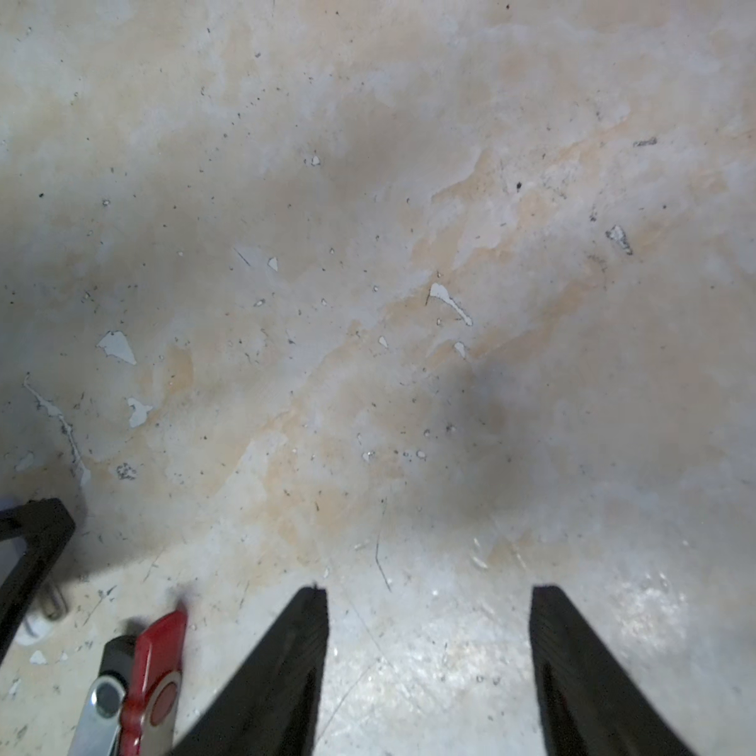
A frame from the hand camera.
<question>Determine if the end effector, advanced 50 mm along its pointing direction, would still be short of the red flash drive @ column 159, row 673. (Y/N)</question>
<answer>N.</answer>
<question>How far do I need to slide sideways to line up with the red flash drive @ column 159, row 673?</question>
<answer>The off-center distance of the red flash drive @ column 159, row 673 from the gripper centerline is 9.1 cm left.</answer>
